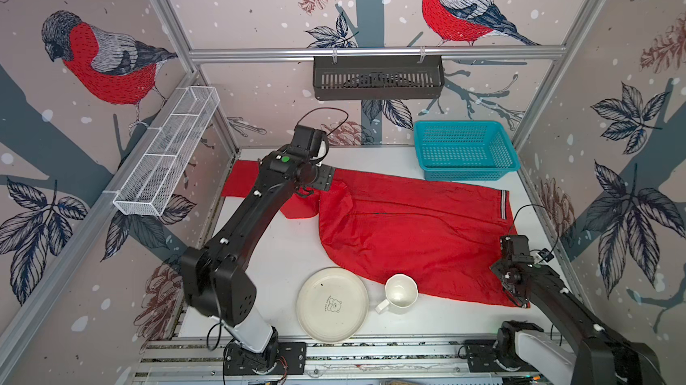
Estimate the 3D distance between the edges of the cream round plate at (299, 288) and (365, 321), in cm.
20.7
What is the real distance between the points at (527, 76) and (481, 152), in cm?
32.5
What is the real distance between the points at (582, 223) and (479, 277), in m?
0.35
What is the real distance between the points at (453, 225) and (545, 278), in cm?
36.3
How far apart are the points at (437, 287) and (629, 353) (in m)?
0.46
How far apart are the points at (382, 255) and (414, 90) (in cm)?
60.6
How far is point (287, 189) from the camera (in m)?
0.56
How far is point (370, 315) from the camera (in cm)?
81.1
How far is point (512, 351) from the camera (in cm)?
65.0
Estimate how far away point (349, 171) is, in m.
1.18
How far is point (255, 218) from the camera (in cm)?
49.6
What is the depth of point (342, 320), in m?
0.81
